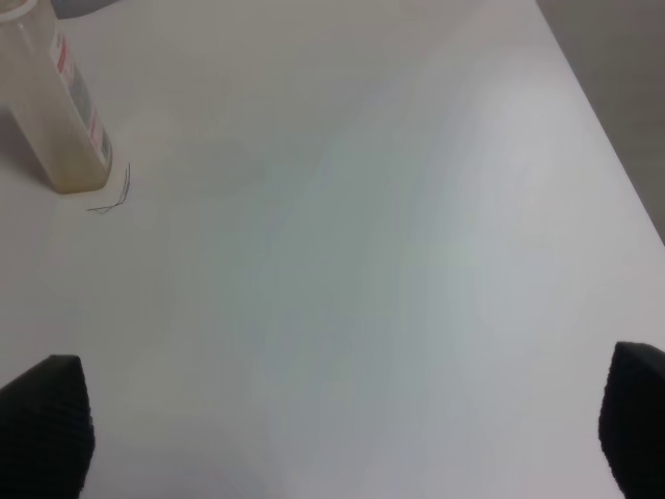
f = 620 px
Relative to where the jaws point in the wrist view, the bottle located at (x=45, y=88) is two centimetres up.
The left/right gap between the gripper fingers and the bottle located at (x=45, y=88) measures eighteen centimetres left.
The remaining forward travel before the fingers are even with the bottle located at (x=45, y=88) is thirty-one centimetres.
